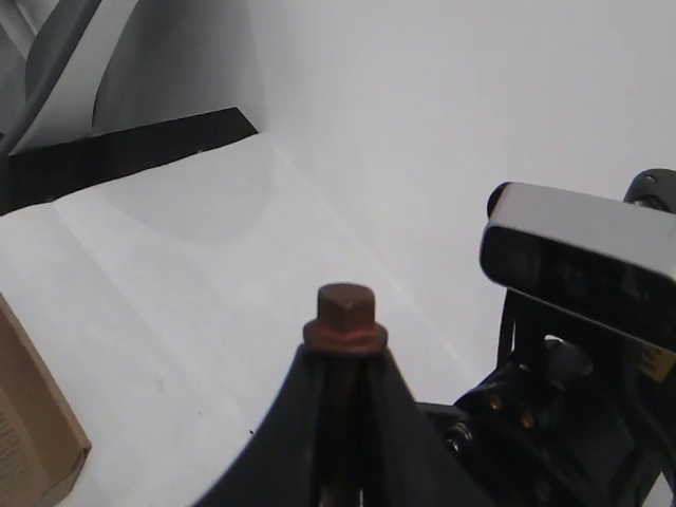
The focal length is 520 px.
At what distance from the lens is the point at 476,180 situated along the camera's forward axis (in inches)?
20.50

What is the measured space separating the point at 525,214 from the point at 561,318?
0.041m

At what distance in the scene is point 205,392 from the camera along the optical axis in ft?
1.284

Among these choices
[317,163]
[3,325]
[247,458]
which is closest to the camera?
[247,458]

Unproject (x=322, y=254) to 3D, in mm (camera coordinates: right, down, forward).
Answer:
(-18, 25, 586)

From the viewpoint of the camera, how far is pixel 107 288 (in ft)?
1.334

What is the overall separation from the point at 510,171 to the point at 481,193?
3.7 cm

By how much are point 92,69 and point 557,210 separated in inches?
16.07

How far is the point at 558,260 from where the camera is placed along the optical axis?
0.144 metres

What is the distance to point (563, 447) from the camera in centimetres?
15.2

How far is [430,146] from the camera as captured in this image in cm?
53.5

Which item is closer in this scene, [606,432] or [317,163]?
[606,432]

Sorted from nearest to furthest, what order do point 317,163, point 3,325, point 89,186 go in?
point 3,325, point 89,186, point 317,163

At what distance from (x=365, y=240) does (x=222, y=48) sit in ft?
0.948

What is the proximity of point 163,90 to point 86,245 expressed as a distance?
1.107 feet

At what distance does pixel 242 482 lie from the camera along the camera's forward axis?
73 millimetres

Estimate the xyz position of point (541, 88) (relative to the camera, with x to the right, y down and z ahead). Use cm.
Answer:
(17.8, -12.6, 46.3)

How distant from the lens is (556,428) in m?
0.158

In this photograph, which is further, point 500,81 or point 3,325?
point 500,81

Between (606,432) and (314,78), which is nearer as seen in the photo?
(606,432)

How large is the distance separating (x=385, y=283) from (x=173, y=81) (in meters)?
0.378

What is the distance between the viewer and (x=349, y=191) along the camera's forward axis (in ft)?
1.968

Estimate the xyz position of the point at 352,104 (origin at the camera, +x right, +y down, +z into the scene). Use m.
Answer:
(0.015, -0.139, 0.567)
